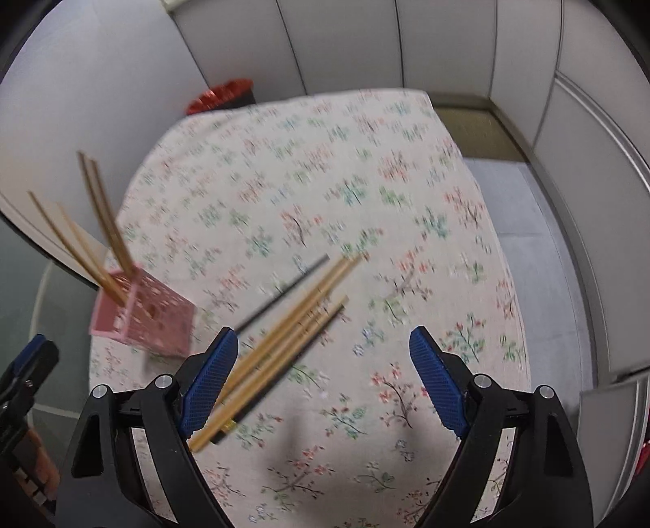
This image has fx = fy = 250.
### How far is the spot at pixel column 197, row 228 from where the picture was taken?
about 32.4cm

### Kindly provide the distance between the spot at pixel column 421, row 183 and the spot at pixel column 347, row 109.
about 21.6cm

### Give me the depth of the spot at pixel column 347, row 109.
about 37.9cm

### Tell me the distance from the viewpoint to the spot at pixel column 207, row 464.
about 17.6cm

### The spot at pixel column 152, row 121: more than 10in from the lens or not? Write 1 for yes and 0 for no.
1

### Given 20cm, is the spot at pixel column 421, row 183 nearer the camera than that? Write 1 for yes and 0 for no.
0

